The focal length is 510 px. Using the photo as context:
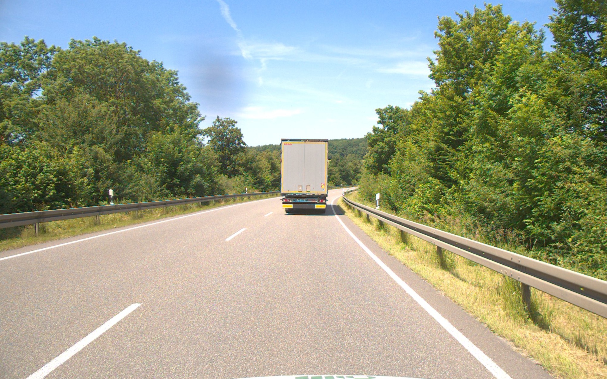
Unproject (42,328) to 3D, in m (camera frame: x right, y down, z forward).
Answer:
(-2.83, 1.45, 5.43)

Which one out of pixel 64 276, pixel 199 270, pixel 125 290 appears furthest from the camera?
pixel 199 270

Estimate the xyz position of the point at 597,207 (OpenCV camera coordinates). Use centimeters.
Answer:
(533, 38, 943)

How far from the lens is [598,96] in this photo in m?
12.6

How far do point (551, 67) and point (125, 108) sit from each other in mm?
44510

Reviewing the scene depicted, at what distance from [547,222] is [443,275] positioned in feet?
14.7

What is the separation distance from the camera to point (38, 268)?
9230 millimetres

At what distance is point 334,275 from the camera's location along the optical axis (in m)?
9.08

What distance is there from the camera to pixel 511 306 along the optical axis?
6.18m

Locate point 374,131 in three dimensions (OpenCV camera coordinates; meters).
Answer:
(7.62, -6.12, 59.28)

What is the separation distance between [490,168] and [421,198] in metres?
7.58

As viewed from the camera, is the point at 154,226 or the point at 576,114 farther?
the point at 154,226

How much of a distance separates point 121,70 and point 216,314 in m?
38.0

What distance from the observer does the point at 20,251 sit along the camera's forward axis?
1147 cm

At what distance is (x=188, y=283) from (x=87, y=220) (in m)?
14.0

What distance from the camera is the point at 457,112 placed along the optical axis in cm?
2191

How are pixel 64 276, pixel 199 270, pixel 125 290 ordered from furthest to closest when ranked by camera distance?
pixel 199 270 > pixel 64 276 > pixel 125 290

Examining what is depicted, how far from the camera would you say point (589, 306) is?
4.66 meters

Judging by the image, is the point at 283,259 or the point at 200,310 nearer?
the point at 200,310

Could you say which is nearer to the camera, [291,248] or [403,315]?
[403,315]

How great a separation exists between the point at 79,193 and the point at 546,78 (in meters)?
18.7

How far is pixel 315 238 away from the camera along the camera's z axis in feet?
51.1

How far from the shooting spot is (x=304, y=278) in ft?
28.4
